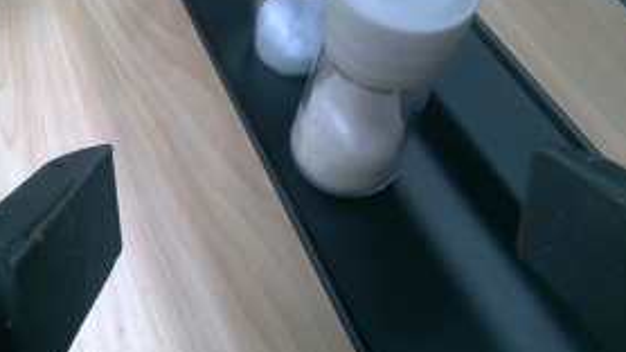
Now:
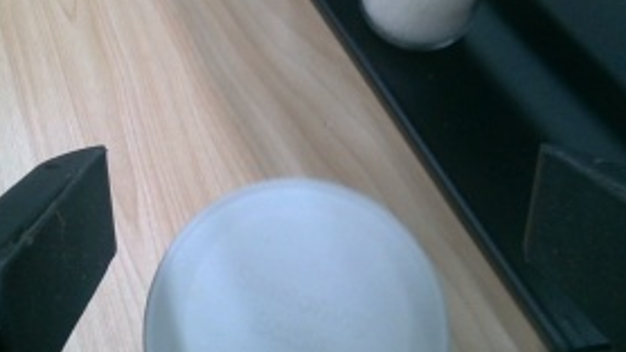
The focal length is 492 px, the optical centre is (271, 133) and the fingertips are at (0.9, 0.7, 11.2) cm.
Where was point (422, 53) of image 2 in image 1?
[350, 196]
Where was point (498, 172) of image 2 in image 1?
[414, 331]
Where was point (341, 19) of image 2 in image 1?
[272, 157]
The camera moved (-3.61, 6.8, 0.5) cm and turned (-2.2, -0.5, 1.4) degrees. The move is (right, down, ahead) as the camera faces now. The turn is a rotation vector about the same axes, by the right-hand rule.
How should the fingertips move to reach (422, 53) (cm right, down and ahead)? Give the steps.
Same point in image 1: (350, 196)
Lens distortion: small
Without the rotation = (350, 196) rotated by (2.2, 0.5, -1.4) degrees = (355, 175)
Disparity in y = 175 - 53 = 122 px
Pixels from centre = 175 - 133 = 42 px
Depth = (focal length * move down - pixels from centre * move ahead) / disparity = (492 * 6.8 - 42 * 0.5) / 122 = (3345.6 - 21) / 122 = 3324.6 / 122 = 27.3 cm
Right of the camera = (x - centre x) * depth / focal length = (422 - 271) * 27.3 / 492 = 8.4 cm
Down from the camera = (y - centre y) * depth / focal length = (53 - 133) * 27.3 / 492 = -4.4 cm
Offset = (right, down, depth) - fingertips = (8.4, -4.4, 27.3) - (0.9, 0.7, 11.2) = (7.5, -5.1, 16.1) cm
Would the fingertips close on that exact spot? no
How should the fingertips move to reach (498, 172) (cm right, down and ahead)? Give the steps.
Same point in image 1: (414, 331)
Lens distortion: small
Without the rotation = (414, 331) rotated by (2.2, 0.5, -1.4) degrees = (421, 306)
Disparity in y = 306 - 172 = 134 px
Pixels from centre = 306 - 133 = 173 px
Depth = (focal length * move down - pixels from centre * move ahead) / disparity = (492 * 6.8 - 173 * 0.5) / 134 = (3345.6 - 86.5) / 134 = 3259.1 / 134 = 24.3 cm
Right of the camera = (x - centre x) * depth / focal length = (498 - 271) * 24.3 / 492 = 11.2 cm
Down from the camera = (y - centre y) * depth / focal length = (172 - 133) * 24.3 / 492 = 1.9 cm
Offset = (right, down, depth) - fingertips = (11.2, 1.9, 24.3) - (0.9, 0.7, 11.2) = (10.3, 1.2, 13.1) cm
Would the fingertips close on that exact spot? no
